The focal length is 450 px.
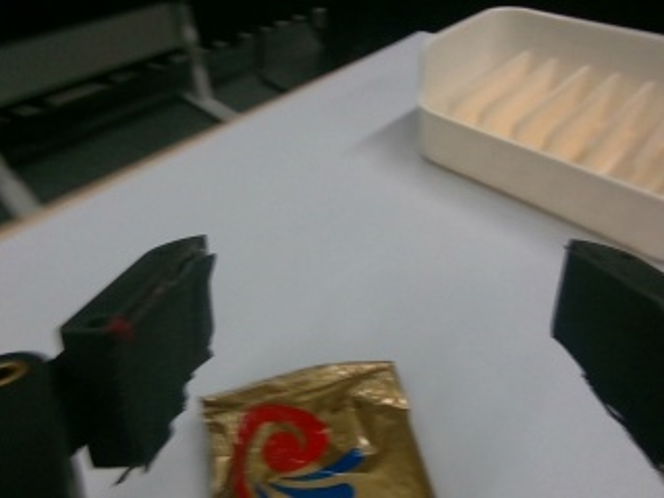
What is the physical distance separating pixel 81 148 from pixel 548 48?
1720mm

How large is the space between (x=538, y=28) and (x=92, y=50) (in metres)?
1.534

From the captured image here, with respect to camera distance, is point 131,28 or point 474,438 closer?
point 474,438

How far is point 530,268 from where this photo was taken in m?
0.290

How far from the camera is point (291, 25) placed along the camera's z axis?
2.492m

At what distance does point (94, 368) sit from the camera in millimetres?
64

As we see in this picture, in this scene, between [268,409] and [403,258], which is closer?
[268,409]

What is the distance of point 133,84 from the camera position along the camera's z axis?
6.689 ft

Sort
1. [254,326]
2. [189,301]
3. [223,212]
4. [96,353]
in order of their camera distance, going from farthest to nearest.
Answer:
1. [223,212]
2. [254,326]
3. [189,301]
4. [96,353]

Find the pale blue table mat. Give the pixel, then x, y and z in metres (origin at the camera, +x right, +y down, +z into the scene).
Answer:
[339,239], at (0.005, -0.007, 0.320)

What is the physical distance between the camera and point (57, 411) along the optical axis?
0.058 m

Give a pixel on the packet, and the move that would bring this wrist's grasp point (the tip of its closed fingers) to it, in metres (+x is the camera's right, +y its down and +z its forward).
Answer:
(318,440), offset (-0.018, 0.076, 0.082)

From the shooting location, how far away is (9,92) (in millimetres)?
1401

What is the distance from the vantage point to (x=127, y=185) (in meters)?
0.379

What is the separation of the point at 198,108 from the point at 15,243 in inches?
64.27

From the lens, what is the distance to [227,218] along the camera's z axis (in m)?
0.342

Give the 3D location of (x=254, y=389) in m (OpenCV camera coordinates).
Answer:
(-0.037, 0.067, 0.216)

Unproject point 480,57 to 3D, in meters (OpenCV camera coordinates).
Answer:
(0.131, -0.169, 0.393)

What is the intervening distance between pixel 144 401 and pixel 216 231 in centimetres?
27.0
